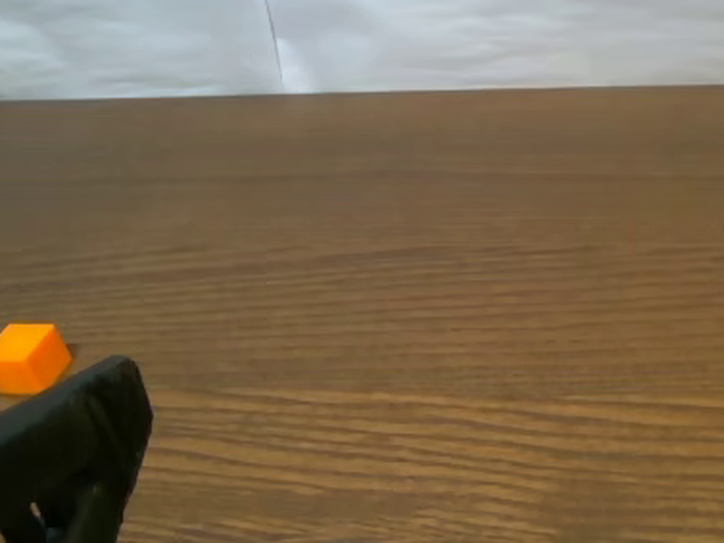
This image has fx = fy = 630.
1. Along the line the hand is pointing, how far ahead of the fingertips does the small orange plastic cube lie in centimetres? Round it.
17
2. Where does the small orange plastic cube sit laterally compared with the fingertips in centimetres? Round it.
left 22
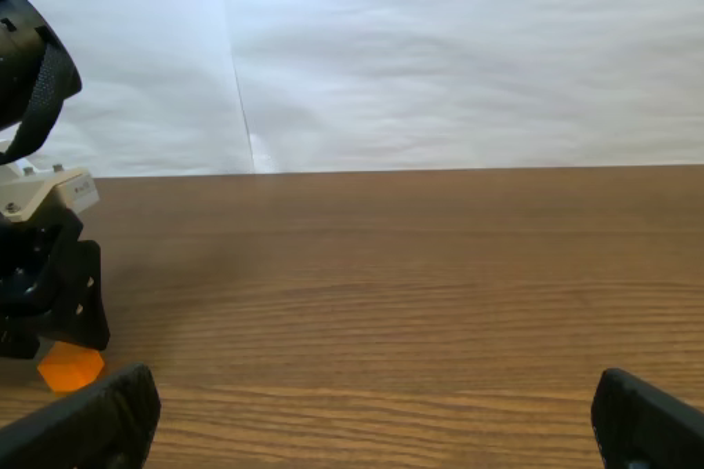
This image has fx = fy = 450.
3. Along the line the hand is pointing, how far ahead of the fingertips does the orange cube lie in centimetres? Round it.
17
4. Where does the orange cube sit laterally compared with the fingertips in centimetres? Round it.
left 22
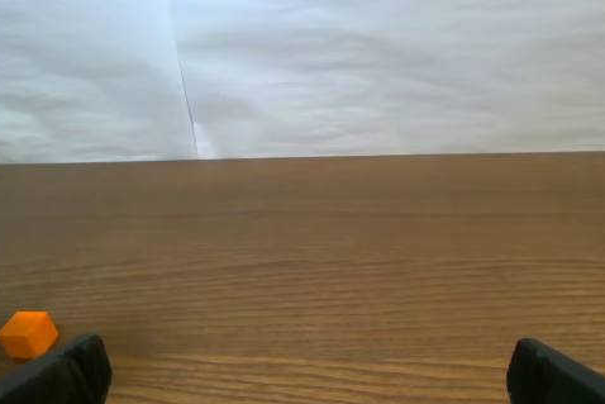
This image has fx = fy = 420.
5. Along the line the hand is pointing, how far ahead of the fingertips does the orange cube lie in centimetres? Round it.
17
6. Where does the orange cube sit laterally compared with the fingertips in centimetres? Round it.
left 22
